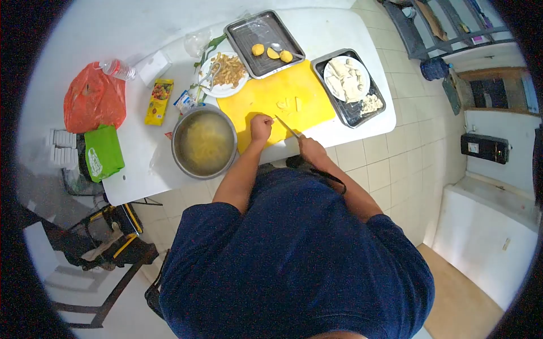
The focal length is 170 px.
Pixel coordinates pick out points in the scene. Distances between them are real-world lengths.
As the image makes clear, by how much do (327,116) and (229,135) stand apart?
422mm

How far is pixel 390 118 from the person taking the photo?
2.422ft

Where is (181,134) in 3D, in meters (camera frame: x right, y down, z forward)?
(-0.406, -0.141, 0.614)

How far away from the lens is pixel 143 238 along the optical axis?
1.41m

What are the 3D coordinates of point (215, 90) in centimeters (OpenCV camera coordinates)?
(-28.0, -33.4, 64.5)

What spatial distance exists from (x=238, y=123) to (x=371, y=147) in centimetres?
135.4

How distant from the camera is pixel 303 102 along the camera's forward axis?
0.69 meters

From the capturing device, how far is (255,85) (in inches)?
25.49

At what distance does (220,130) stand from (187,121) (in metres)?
0.15

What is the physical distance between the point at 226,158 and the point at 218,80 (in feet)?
1.11

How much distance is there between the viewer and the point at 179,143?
61.1cm

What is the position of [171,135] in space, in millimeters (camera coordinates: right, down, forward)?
(-454, -139, 607)

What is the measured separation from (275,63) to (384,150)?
4.698 feet

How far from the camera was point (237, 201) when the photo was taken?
0.37 m

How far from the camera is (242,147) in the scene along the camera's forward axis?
710 millimetres

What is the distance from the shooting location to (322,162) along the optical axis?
0.54 metres

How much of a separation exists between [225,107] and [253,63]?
0.23 m

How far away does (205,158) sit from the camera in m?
0.67
